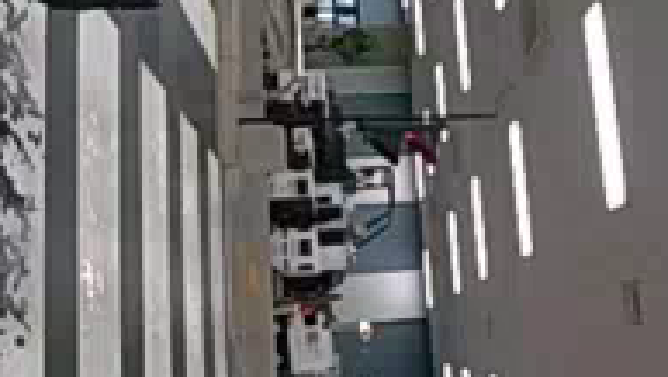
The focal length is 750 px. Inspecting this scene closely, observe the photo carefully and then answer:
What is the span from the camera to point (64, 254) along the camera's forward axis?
120.70 inches

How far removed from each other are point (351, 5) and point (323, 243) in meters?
4.626

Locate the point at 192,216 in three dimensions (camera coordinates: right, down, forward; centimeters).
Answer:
(-97.6, 20.0, 548.1)

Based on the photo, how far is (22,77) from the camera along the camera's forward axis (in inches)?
110.41

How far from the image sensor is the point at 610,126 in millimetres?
4359

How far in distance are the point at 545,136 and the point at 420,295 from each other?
7.520 m

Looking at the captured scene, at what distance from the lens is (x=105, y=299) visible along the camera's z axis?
351.4 cm

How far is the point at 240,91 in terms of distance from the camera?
7282mm

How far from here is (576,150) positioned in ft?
16.777

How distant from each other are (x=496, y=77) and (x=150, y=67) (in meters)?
3.956

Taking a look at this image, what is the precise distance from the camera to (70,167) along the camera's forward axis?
3.218 m

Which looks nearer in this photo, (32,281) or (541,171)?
(32,281)

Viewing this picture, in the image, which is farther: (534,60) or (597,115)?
(534,60)

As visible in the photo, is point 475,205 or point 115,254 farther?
point 475,205

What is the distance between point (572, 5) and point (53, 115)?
3.486 meters

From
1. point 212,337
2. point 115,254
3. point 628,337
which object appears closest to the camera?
point 115,254

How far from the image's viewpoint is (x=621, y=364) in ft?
14.410

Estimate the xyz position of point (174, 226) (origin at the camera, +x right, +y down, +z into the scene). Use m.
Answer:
(-0.980, 0.244, 4.906)

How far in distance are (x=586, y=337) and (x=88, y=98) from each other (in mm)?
3548

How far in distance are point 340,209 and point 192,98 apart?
15.523 feet

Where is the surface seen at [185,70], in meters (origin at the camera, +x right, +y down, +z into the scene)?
(-1.029, -0.831, 5.550)

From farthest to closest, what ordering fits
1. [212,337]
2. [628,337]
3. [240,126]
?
[240,126] → [212,337] → [628,337]

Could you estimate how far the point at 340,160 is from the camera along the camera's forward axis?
1066.6cm
